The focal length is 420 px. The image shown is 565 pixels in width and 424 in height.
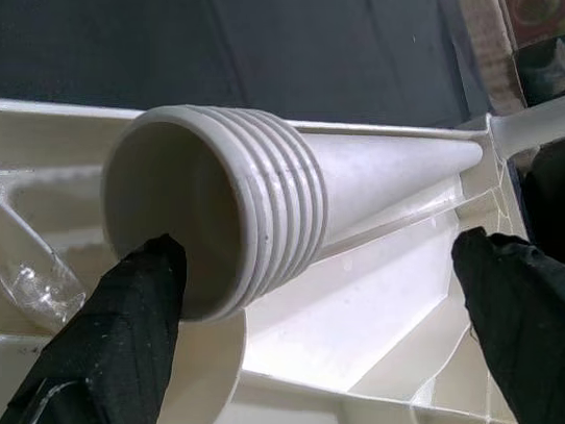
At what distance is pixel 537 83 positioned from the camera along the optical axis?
940mm

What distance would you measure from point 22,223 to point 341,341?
14.5 centimetres

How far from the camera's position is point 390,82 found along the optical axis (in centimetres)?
35.0

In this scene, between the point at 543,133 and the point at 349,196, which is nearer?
the point at 349,196

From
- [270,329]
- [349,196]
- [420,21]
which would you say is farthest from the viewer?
[420,21]

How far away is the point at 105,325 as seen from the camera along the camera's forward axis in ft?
0.209

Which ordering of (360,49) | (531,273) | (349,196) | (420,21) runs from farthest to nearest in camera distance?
1. (420,21)
2. (360,49)
3. (349,196)
4. (531,273)

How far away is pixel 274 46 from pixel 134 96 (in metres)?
0.105

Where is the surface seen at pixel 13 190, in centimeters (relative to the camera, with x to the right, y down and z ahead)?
(-7.3, -0.6, 11.1)

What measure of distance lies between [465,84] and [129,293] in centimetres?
55.6

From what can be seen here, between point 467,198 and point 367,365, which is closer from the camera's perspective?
point 367,365

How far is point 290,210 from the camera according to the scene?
0.084m

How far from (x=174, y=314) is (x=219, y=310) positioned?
1.0 cm

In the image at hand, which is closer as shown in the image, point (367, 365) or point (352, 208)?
point (352, 208)

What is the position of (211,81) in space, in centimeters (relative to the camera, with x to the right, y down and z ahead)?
(-3.2, -5.8, 18.6)

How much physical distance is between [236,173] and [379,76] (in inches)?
11.47

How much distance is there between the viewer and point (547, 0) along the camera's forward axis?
0.929 m

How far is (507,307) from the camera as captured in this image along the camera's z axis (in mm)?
81

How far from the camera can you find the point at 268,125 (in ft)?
0.301

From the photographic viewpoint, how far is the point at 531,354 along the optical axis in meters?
0.074

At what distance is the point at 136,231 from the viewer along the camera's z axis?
100 mm

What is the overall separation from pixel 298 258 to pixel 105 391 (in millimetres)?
46

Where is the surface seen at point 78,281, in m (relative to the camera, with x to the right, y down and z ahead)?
(-0.056, 0.019, 0.112)
